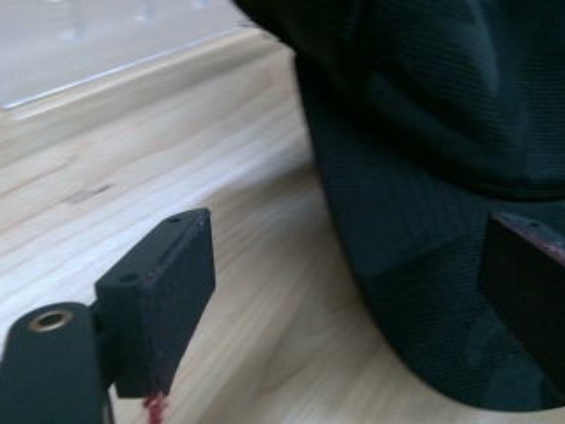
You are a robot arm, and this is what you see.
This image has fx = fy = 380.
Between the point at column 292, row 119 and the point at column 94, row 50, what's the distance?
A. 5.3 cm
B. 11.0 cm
B. 11.0 cm
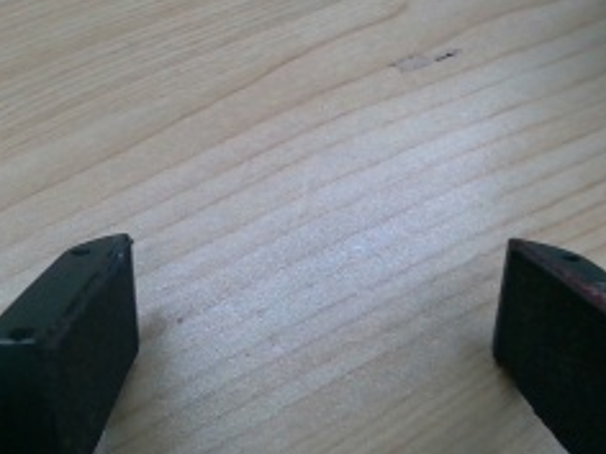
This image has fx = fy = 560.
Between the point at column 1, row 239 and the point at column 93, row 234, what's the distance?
2.0 cm
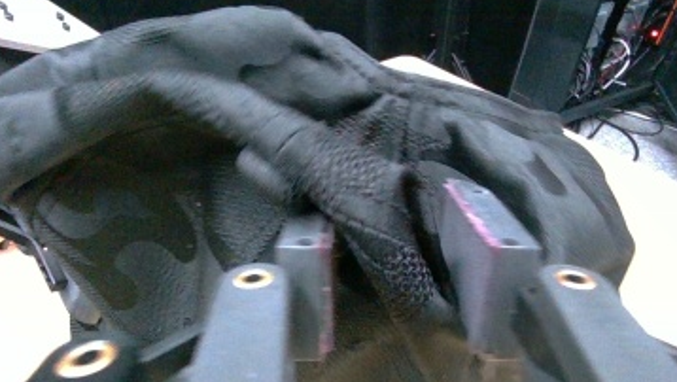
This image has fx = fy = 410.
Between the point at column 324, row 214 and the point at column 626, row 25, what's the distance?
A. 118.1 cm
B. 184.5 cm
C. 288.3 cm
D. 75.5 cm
B. 184.5 cm
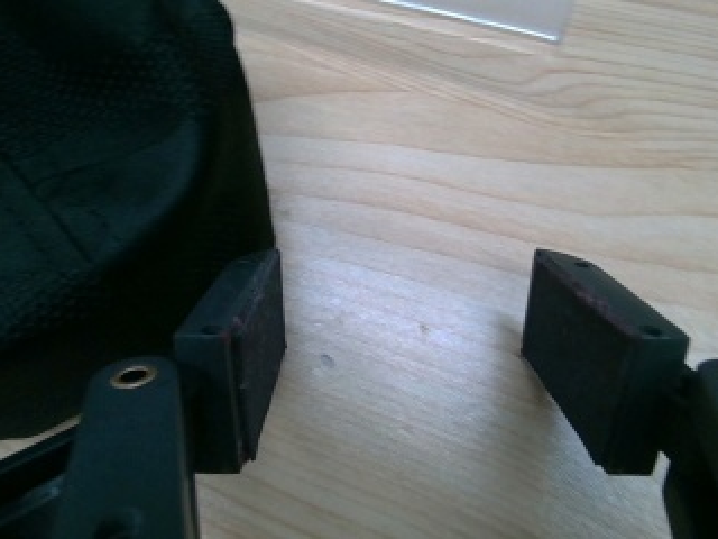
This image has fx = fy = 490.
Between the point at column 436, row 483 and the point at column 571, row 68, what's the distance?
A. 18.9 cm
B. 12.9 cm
B. 12.9 cm
